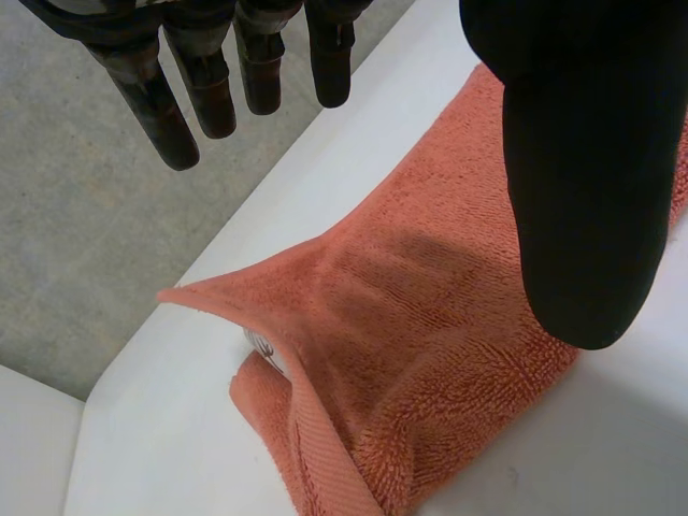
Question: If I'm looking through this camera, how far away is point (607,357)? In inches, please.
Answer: The depth is 5.5 inches.

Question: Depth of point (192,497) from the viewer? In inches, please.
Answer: That's 10.4 inches.

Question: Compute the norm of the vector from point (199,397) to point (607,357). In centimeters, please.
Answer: That's roughly 29.9 centimeters.

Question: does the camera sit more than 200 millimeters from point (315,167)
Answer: yep

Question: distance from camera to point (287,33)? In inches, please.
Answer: I'd estimate 24.5 inches.

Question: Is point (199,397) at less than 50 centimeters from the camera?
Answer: yep

